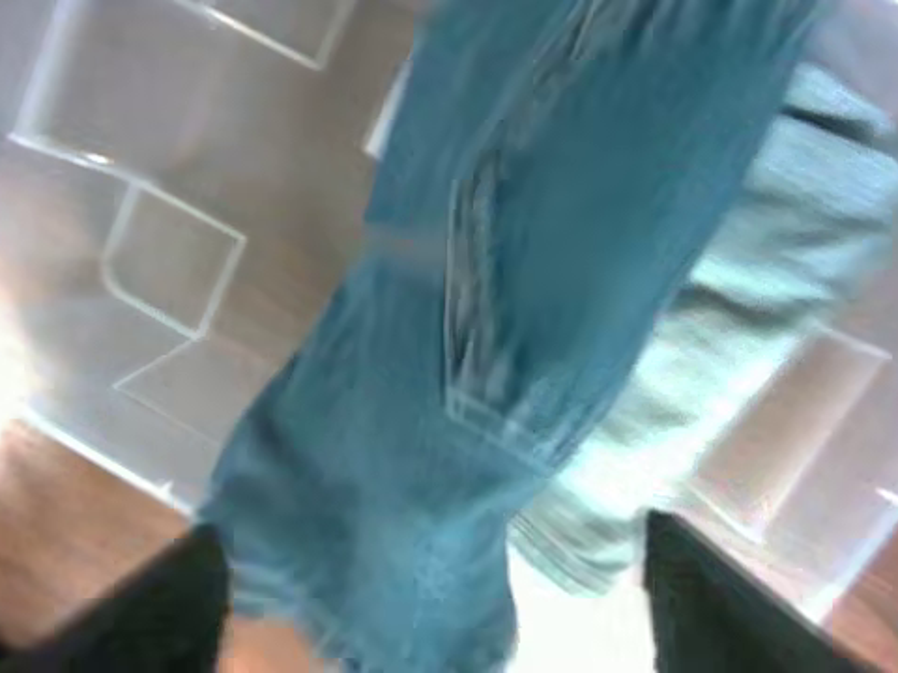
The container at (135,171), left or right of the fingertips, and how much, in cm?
16.7 centimeters to the left
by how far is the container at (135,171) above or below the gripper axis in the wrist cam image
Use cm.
0.9 centimeters up
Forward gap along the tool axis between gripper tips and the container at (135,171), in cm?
30.1 centimeters
